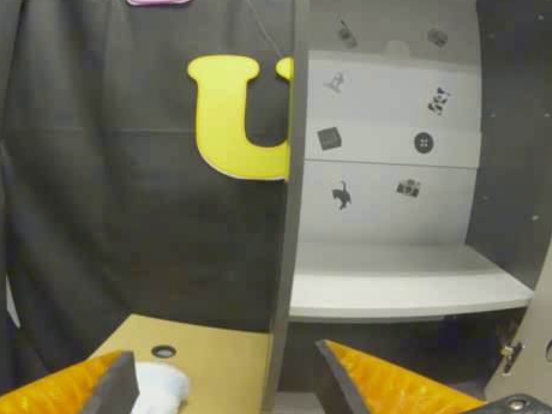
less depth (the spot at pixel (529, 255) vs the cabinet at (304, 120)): the cabinet at (304, 120)
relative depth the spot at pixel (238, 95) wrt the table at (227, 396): 12.7 cm
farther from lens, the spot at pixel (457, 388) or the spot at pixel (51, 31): the spot at pixel (51, 31)
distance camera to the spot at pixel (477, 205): 68.2 cm
